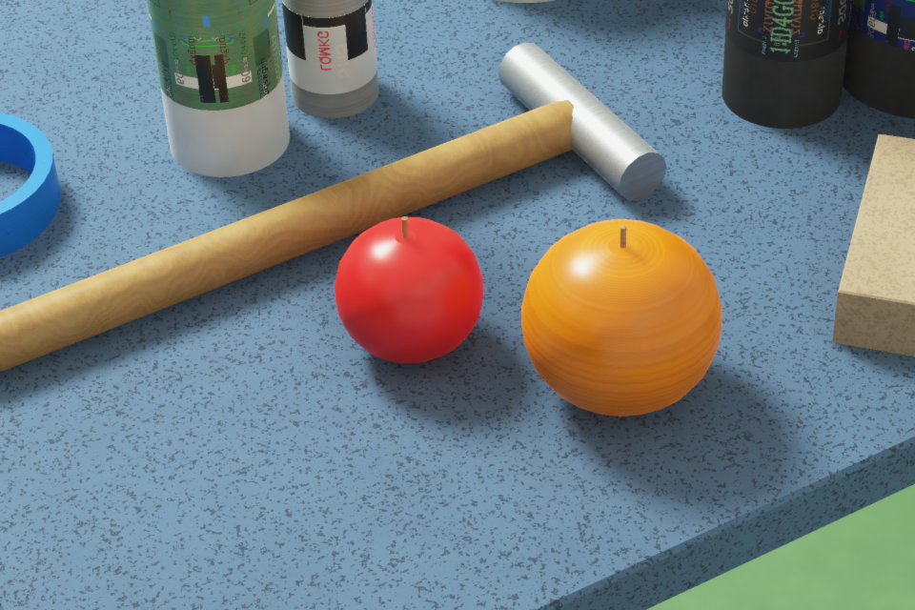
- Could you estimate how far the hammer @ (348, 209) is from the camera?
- 0.98 metres
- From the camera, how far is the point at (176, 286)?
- 0.95 metres
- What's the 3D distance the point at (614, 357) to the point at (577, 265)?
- 0.04 metres
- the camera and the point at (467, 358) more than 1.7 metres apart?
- no
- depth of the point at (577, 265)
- 0.86 metres
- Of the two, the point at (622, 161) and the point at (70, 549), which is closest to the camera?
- the point at (70, 549)
